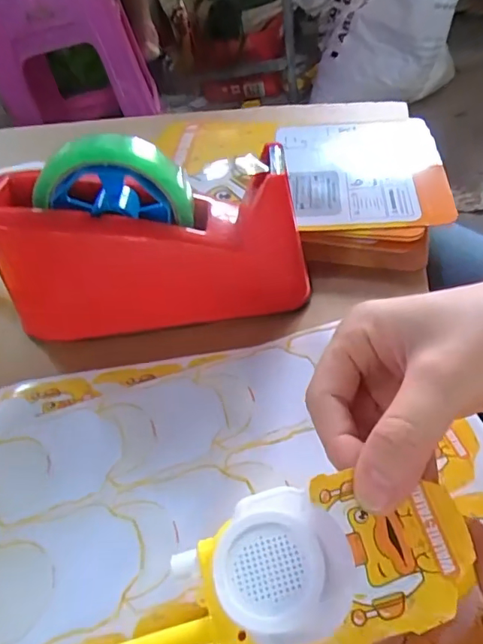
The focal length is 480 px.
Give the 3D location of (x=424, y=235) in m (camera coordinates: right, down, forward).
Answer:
(0.129, -0.061, 0.340)

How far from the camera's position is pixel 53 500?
10.03 inches

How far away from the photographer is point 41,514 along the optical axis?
0.822ft

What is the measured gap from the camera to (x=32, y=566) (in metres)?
0.235

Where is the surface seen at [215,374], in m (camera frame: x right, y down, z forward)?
(-0.016, 0.033, 0.298)

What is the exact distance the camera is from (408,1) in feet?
3.702

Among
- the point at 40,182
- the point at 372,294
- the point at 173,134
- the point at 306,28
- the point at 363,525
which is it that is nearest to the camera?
the point at 363,525

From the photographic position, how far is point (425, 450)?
170mm

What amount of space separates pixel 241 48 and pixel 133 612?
1410 millimetres

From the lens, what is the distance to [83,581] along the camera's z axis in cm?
22.8

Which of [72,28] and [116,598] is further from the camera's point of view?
[72,28]

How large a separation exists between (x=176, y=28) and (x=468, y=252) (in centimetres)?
139.3

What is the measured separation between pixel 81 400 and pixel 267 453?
4.74 inches

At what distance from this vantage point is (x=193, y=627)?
19.4 centimetres

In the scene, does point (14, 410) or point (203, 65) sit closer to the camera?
point (14, 410)

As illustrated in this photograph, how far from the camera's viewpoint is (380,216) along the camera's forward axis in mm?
354

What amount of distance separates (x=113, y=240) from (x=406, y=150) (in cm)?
29.8

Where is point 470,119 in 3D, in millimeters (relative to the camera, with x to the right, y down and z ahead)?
(628, -555, 1322)

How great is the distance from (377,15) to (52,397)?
4.207 ft

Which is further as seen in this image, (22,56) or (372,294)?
(22,56)

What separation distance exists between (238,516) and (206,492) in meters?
0.046

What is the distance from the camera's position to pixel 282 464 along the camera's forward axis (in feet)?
0.841

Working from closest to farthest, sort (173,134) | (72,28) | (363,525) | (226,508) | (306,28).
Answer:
(363,525), (226,508), (173,134), (72,28), (306,28)
